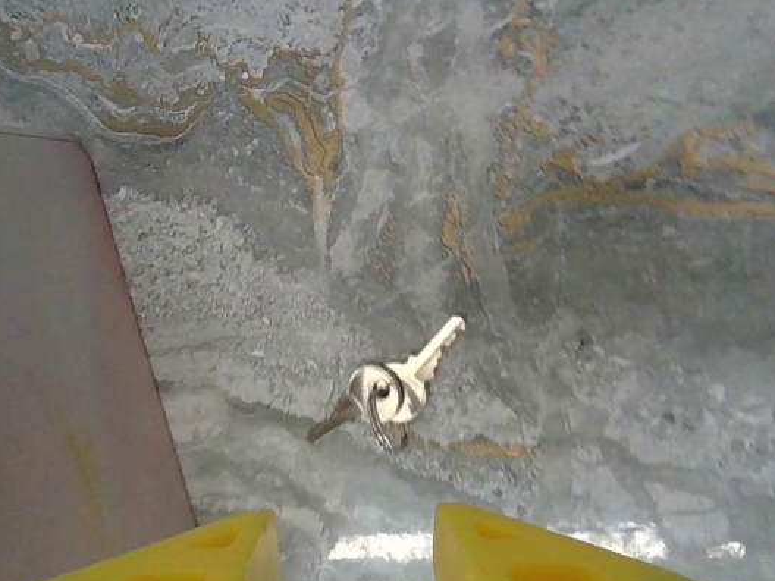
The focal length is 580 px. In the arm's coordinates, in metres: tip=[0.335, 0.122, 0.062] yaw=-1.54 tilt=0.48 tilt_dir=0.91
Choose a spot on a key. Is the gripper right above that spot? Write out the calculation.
Key: at (421, 364)
Where the gripper would land: (429, 437)
Gap right in the picture ≈ -0.002 m
Gap up in the picture ≈ 0.018 m
Picture right, in the arm's axes = (cos(yaw), sin(yaw)) = (cos(-1.54), sin(-1.54)) = (0.031, -1.000)
Picture up, in the arm's axes = (-sin(yaw), cos(yaw)) = (1.000, 0.031)
Move = gap right × picture right + gap up × picture up = -0.002 × (0.031, -1.000) + 0.018 × (1.000, 0.031) = (0.018, 0.003) m
New position = tip + move = (0.335, 0.122) + (0.018, 0.003) = (0.353, 0.125) m
Distance to move = √(0.018² + 0.003²) = 0.018 m
Lined up (within 0.02 m)? 0.018 < 0.02, so yes
